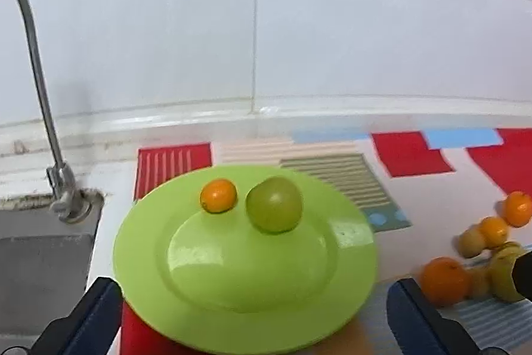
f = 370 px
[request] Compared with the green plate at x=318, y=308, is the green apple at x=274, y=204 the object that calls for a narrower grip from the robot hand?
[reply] yes
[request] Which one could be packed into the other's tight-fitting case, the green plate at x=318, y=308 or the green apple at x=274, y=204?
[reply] the green apple
